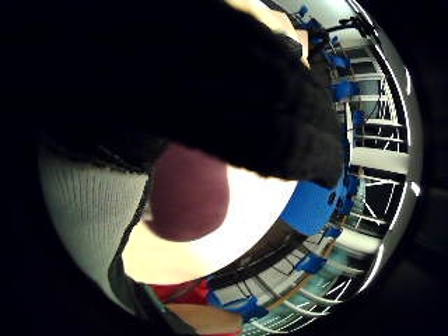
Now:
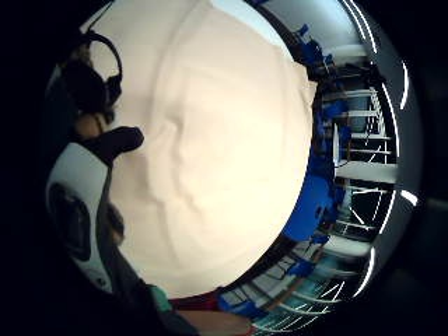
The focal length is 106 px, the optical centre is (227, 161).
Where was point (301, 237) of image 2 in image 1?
[312, 229]
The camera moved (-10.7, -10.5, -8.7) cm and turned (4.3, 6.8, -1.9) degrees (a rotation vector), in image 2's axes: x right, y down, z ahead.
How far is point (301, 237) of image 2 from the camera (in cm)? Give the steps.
Match in image 1: (312, 229)
Lens distortion: too large to triangulate
Depth ~ 48.4 cm
